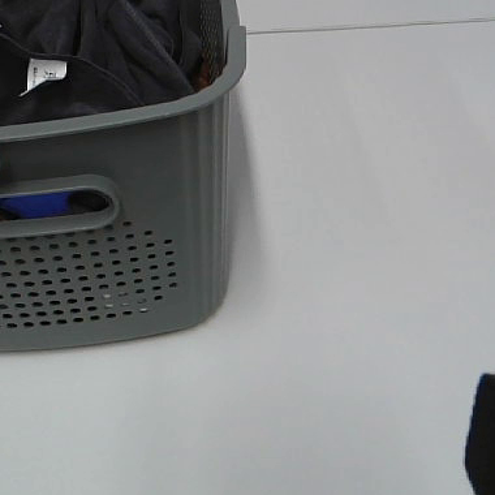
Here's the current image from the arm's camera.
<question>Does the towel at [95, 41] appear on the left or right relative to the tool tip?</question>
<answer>It's left for the towel at [95, 41].</answer>
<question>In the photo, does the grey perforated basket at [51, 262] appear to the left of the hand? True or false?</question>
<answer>true</answer>
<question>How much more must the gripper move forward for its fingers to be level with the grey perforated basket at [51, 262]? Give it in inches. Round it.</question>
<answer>About 9 in.</answer>
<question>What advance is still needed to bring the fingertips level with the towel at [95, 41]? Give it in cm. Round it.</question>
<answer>43 cm forward.</answer>
